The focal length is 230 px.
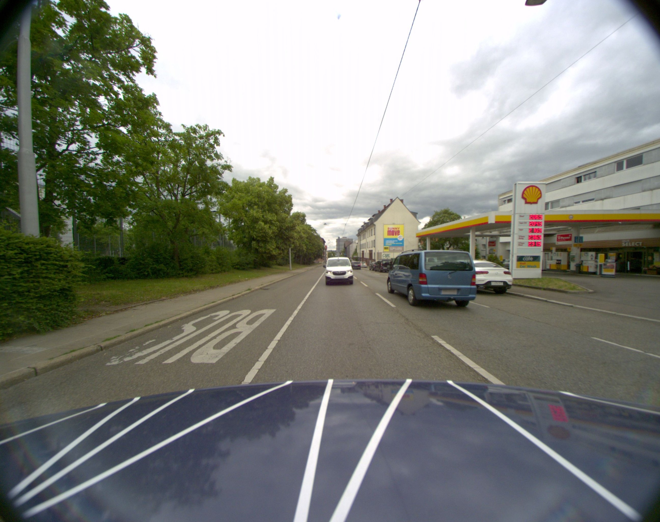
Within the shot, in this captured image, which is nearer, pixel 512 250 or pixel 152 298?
pixel 152 298

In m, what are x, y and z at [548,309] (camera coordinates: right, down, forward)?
(7.95, 1.66, 8.49)

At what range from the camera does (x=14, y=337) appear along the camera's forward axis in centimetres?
439

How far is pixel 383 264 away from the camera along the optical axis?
3102 centimetres

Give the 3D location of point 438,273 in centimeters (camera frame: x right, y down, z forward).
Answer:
(282, 27, 611)

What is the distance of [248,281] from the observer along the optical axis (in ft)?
57.5

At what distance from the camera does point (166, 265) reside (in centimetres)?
1412

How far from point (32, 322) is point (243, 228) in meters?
22.1

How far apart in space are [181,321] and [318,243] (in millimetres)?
58061

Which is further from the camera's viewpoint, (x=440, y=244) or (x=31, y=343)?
(x=440, y=244)

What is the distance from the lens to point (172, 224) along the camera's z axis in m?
15.3

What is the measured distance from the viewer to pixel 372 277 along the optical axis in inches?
923

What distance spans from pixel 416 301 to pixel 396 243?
2014 inches

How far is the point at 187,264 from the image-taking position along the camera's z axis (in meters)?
14.2

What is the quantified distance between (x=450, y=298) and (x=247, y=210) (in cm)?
2649

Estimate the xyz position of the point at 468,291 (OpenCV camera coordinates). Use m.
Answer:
(3.59, 0.72, 6.08)

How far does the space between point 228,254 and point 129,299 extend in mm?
12960

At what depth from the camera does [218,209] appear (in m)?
18.5

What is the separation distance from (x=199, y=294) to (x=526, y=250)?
1848 centimetres

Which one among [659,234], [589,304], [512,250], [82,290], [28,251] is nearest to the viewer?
[28,251]

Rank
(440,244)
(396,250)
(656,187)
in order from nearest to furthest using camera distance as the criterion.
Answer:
(656,187)
(440,244)
(396,250)

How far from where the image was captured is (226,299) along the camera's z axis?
9998 millimetres

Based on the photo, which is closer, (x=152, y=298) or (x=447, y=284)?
(x=447, y=284)
